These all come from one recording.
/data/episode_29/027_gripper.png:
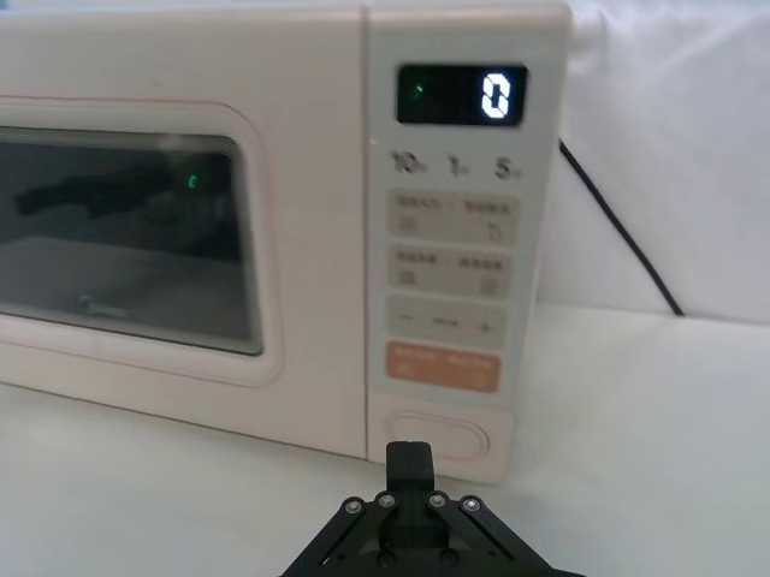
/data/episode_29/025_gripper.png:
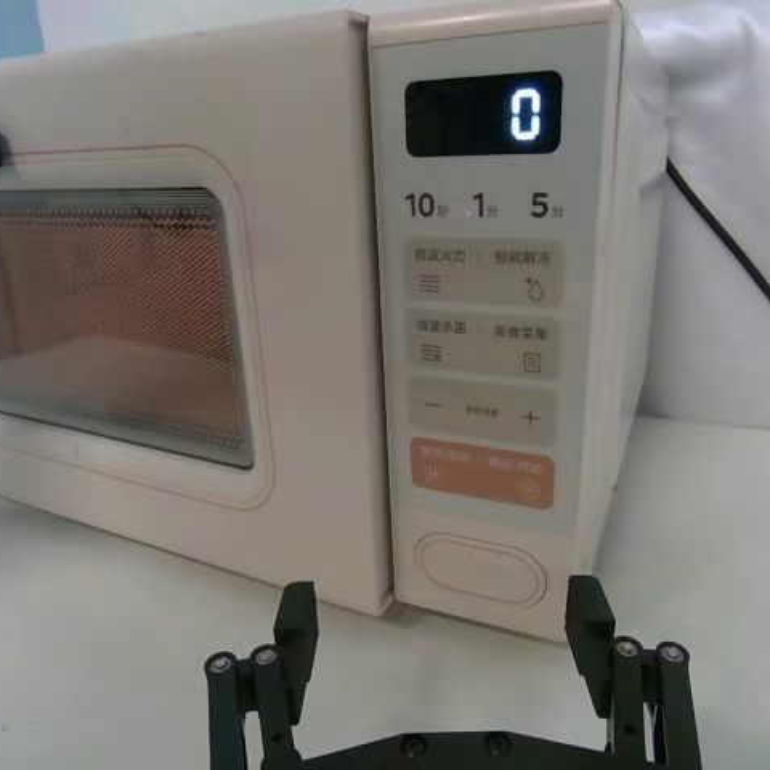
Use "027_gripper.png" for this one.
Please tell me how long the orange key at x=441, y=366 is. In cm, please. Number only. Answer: 5.8
